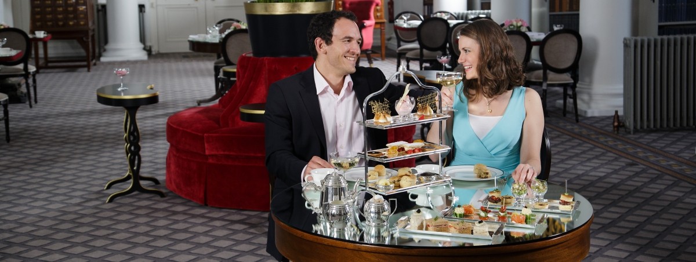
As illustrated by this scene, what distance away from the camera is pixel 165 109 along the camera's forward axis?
9.16m

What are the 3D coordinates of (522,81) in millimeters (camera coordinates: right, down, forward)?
(686, -195, 3057)

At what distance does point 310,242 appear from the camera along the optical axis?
2.11 meters

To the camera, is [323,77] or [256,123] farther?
[256,123]

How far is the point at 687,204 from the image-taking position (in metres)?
4.79

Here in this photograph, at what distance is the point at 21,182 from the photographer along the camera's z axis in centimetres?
578

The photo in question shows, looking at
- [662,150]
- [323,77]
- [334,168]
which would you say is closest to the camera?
[334,168]

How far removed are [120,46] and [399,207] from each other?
1356cm

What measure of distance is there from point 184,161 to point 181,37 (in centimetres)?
1168

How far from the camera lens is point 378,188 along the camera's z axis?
7.60ft

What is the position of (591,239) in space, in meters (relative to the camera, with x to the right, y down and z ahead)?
(1.29, 0.57, 4.14)

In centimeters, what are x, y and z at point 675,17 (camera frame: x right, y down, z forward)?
(397, -138, 942)

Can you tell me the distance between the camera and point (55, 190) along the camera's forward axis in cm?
554

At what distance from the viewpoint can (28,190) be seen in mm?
5520

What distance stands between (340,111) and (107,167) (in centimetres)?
368

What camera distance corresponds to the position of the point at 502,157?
3072mm

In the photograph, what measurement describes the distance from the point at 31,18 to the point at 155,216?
33.0 ft

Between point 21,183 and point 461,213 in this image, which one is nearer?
point 461,213

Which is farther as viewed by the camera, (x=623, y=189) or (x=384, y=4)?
(x=384, y=4)

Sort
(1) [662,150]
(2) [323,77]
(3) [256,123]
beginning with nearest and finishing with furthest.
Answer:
(2) [323,77], (3) [256,123], (1) [662,150]

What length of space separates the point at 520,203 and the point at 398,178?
37 cm

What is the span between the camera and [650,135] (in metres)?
6.93

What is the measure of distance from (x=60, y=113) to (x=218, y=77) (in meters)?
1.94
